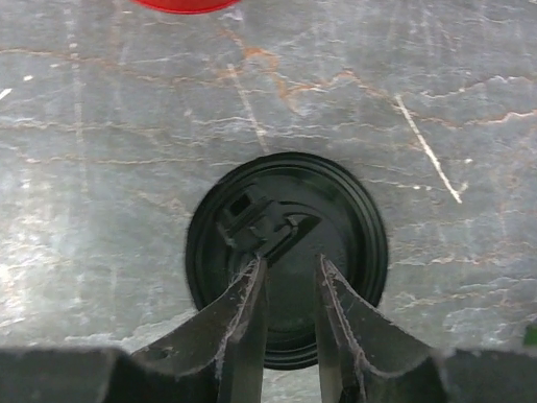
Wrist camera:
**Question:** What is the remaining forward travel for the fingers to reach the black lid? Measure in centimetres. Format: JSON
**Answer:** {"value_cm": 5}

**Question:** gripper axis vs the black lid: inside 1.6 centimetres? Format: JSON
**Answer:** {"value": false}

